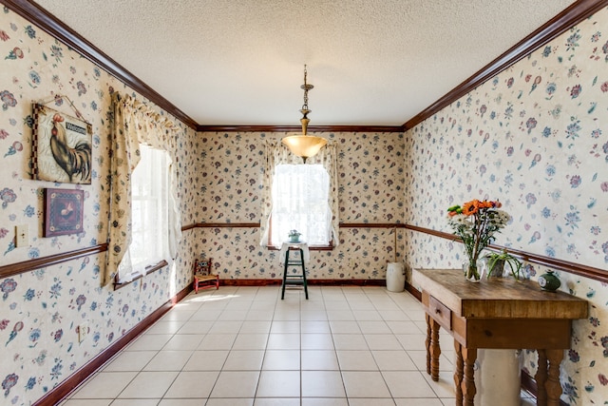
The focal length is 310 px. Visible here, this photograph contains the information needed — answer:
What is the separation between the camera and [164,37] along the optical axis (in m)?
2.22

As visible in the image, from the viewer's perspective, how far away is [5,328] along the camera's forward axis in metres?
1.71

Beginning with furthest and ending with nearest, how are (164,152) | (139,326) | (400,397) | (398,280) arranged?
(398,280) → (164,152) → (139,326) → (400,397)

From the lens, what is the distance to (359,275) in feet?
16.2

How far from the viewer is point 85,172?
235 centimetres

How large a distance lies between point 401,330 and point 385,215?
2053 millimetres

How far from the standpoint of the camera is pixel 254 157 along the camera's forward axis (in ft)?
16.1

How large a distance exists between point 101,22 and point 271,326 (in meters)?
3.00

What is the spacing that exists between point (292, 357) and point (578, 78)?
2851 millimetres

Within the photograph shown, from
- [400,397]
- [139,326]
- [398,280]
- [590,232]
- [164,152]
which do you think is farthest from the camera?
[398,280]

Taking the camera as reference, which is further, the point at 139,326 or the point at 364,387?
the point at 139,326

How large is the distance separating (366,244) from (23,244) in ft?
13.5

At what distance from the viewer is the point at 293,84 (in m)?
3.10

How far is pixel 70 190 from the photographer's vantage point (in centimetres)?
220

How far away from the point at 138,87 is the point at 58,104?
1092 millimetres

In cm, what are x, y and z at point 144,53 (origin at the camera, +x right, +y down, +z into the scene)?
(-128, -120, 249)

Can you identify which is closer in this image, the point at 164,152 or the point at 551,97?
the point at 551,97

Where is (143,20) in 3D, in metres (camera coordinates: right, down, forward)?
(-1.04, -1.19, 2.02)

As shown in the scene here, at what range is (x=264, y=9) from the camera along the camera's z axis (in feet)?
6.18

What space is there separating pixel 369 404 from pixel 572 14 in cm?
276

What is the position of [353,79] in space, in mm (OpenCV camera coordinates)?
(478, -1185, 2982)

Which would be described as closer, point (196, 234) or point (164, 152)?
point (164, 152)

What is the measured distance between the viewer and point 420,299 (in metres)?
4.23
